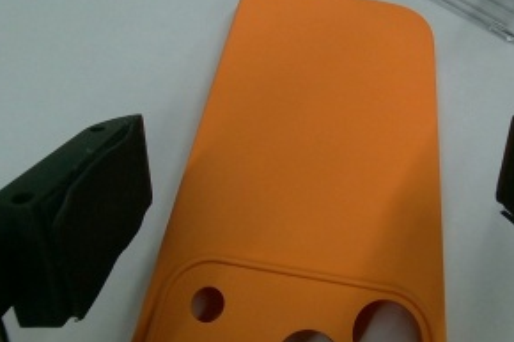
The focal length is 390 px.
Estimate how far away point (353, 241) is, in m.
0.103
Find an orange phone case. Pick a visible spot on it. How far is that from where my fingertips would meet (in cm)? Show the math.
Where the fingertips would meet: at (332, 156), depth ≈ 11.4 cm
Orange phone case: at (323, 139), depth ≈ 11.8 cm
Ahead = object depth − fingertip depth = 11.8 − 11.4 = 0.4 cm
Right of the fingertips ≈ -0.2 cm
Down from the fingertips ≈ -0.5 cm
Total distance = √(ahead² + right² + down²) = √(0.4² + (-0.2)² + (-0.5)²) = 0.7 cm
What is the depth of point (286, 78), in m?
0.127
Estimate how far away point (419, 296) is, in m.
0.098
